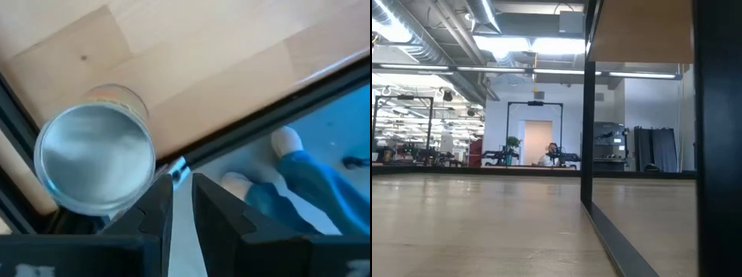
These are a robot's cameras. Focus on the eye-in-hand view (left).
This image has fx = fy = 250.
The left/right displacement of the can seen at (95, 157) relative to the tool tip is 0.047 metres to the left.
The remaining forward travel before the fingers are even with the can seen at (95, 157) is 0.046 metres.
